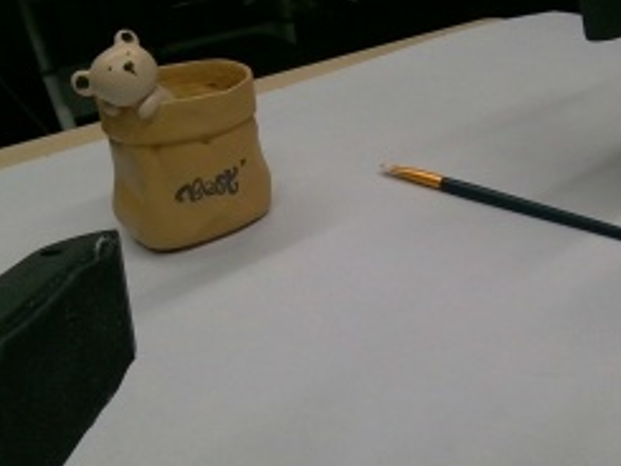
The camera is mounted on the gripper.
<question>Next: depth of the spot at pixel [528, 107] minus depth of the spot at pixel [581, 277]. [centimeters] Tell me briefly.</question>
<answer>by 17.2 cm</answer>
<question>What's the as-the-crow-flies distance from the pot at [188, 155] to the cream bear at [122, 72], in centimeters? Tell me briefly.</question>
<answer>Best guess: 4.7 cm.</answer>
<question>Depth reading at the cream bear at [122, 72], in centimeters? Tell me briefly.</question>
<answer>24.1 cm from the camera.</answer>
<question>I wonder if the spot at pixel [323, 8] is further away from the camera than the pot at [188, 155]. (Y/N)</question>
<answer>Y</answer>
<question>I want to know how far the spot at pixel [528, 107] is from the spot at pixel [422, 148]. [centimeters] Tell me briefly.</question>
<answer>Close to 10.9 cm.</answer>
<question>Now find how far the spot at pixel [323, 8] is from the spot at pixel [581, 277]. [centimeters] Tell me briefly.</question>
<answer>Estimated: 163.4 cm.</answer>
